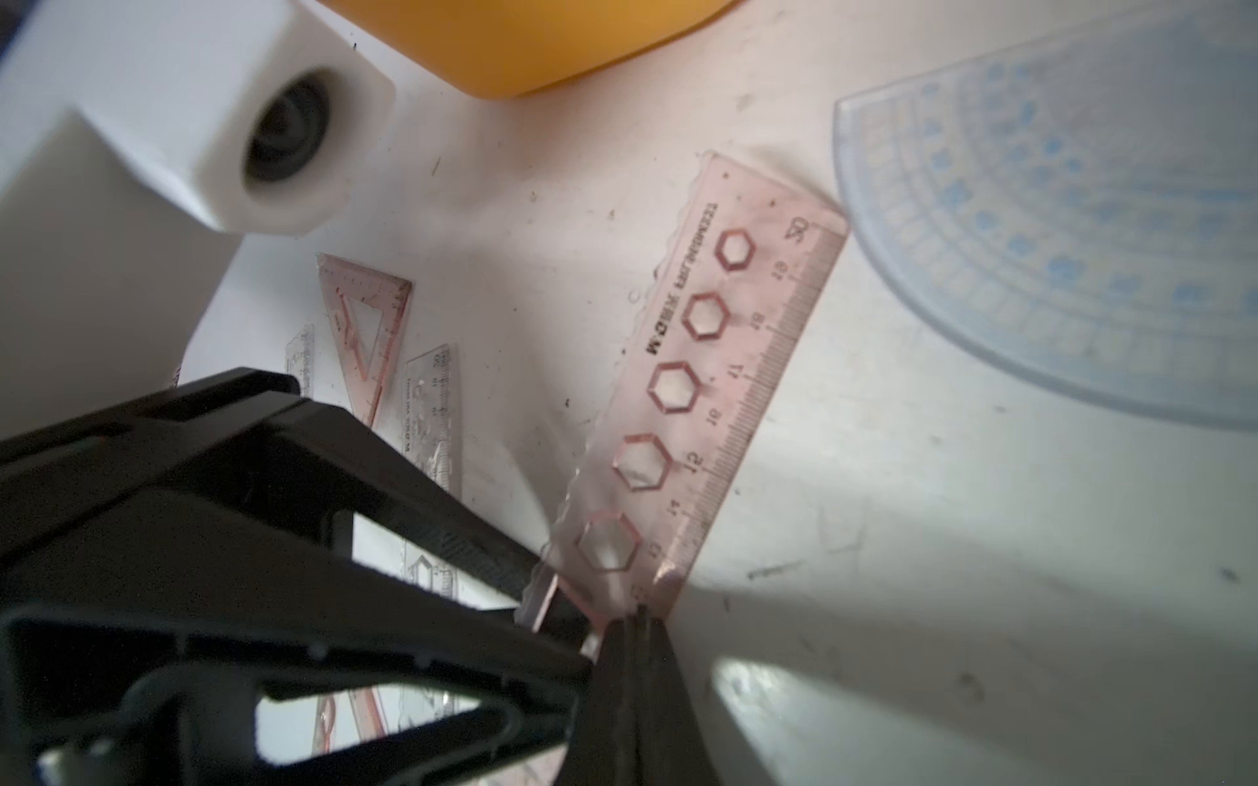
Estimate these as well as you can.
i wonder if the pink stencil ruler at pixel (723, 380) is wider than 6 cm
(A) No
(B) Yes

A

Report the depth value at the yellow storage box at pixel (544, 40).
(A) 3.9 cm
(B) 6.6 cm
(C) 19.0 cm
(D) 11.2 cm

D

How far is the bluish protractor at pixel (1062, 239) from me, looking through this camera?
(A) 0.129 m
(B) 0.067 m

B

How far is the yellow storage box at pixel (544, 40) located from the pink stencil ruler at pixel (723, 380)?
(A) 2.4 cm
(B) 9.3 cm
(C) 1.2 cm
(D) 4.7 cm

B

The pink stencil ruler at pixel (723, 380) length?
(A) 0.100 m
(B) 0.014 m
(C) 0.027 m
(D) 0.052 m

A

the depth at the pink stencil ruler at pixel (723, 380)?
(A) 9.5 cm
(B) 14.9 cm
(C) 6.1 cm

A

